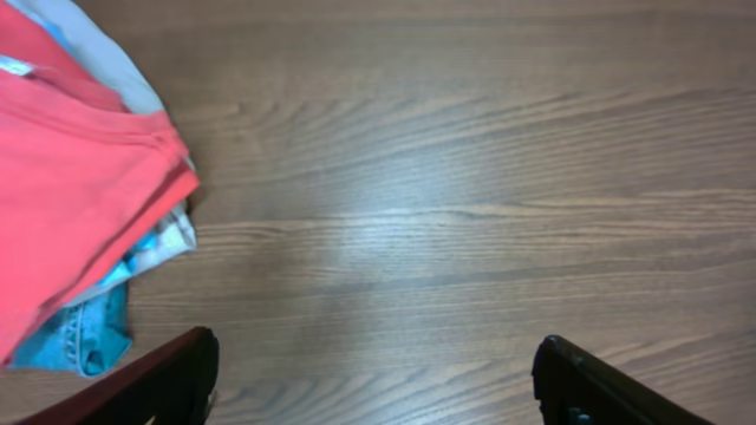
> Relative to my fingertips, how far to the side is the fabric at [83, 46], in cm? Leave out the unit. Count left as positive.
+25.6
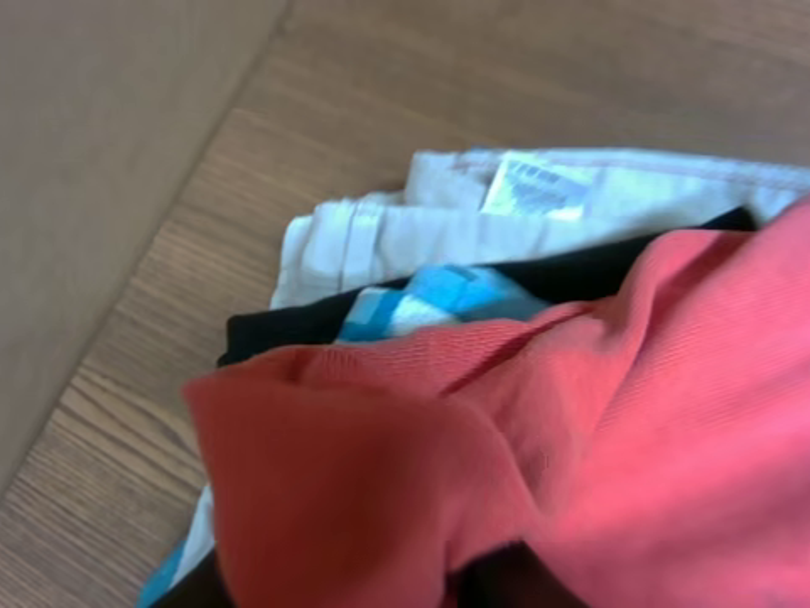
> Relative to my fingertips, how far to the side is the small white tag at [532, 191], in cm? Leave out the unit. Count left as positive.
-6.4
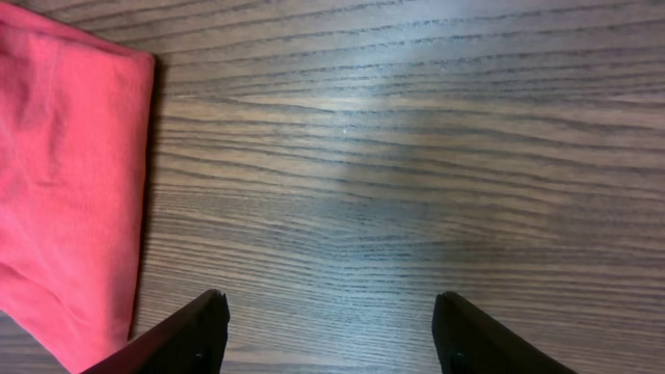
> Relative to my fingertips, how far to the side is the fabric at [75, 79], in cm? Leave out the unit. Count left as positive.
+13.2
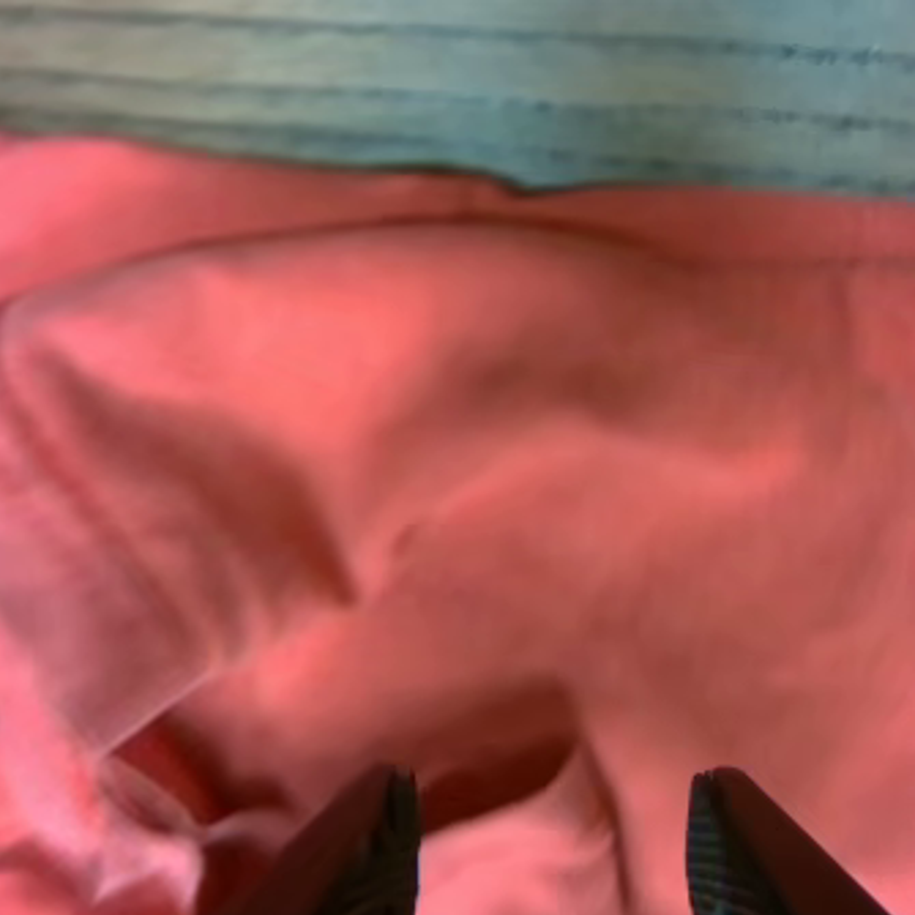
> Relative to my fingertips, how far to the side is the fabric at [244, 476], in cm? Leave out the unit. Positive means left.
+5.0
